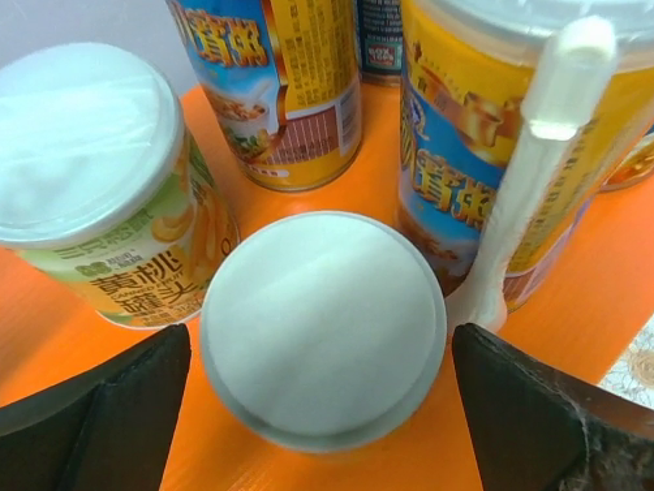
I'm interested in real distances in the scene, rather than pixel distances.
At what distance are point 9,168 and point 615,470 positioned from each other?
0.164m

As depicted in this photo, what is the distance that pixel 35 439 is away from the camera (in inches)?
2.70

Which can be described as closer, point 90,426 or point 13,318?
point 90,426

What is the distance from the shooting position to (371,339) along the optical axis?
0.127m

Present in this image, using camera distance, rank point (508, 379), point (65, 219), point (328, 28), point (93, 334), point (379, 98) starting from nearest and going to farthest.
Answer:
point (508, 379) → point (65, 219) → point (328, 28) → point (93, 334) → point (379, 98)

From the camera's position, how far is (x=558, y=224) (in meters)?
0.136

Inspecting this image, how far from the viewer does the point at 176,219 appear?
168 millimetres

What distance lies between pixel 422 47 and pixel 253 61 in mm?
87

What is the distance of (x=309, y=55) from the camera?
6.83 inches

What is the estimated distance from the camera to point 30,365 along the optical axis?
0.213m

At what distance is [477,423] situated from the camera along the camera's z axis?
0.123 metres

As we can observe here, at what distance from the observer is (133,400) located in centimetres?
10.3

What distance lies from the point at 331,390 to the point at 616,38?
0.298ft

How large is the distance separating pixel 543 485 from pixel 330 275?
0.231ft

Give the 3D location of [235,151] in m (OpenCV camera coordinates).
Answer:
(-0.040, -0.041, 0.226)

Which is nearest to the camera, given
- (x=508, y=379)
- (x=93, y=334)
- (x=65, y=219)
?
(x=508, y=379)

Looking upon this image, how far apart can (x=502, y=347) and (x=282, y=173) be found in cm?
13.7

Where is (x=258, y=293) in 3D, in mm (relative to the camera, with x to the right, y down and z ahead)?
(-18, 13, 136)

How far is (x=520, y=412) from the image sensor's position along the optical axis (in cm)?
9.6

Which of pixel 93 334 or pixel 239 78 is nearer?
pixel 239 78

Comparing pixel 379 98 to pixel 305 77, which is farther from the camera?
pixel 379 98

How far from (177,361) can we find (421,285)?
0.219ft

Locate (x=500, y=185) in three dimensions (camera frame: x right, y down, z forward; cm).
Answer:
(3.8, -1.3, 11.3)
